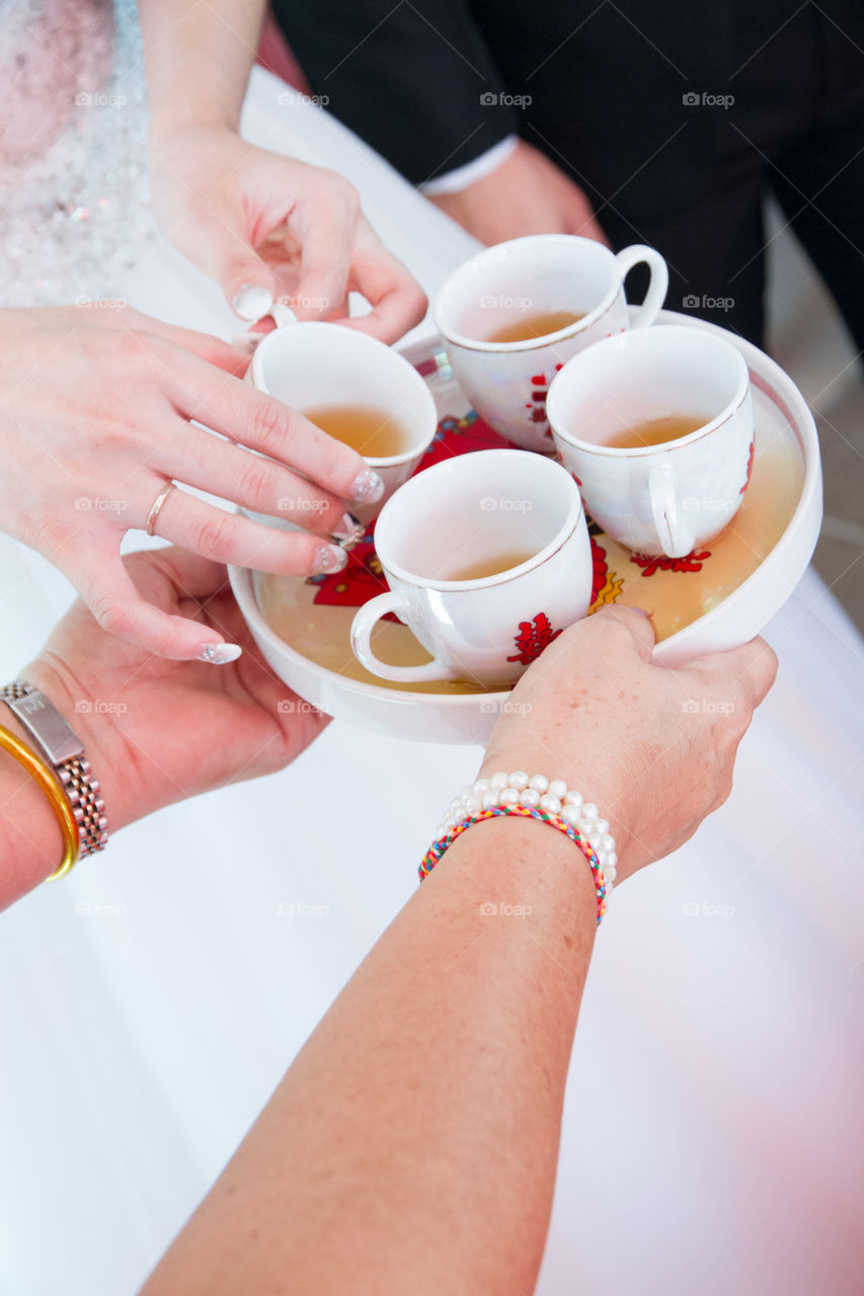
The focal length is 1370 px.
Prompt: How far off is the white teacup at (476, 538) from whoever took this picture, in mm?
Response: 480 mm

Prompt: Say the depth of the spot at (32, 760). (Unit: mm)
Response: 502 mm

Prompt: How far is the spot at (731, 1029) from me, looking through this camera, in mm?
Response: 511 mm

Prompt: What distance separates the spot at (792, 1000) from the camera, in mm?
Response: 512 mm

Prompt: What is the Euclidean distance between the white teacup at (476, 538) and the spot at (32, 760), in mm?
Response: 181 mm

